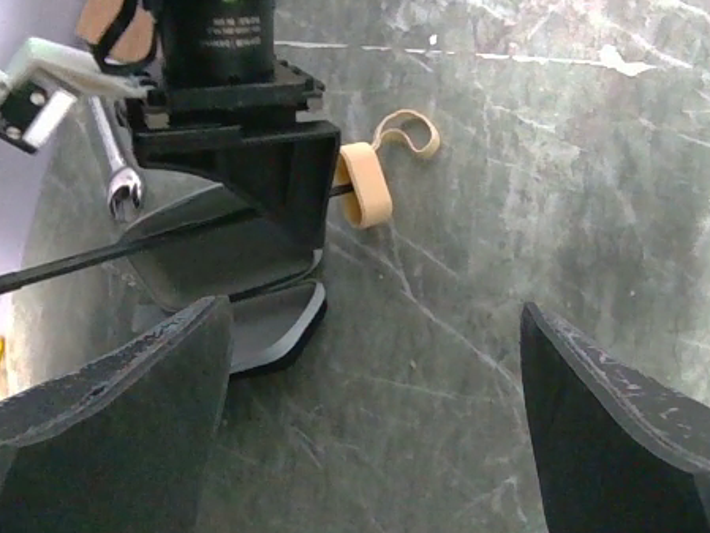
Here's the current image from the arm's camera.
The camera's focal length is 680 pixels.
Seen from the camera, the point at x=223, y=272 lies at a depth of 53.6 cm.
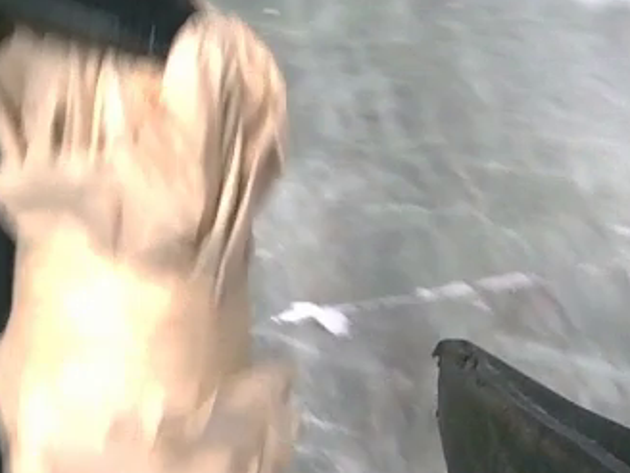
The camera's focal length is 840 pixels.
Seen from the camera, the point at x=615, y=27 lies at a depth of 35.8 cm.
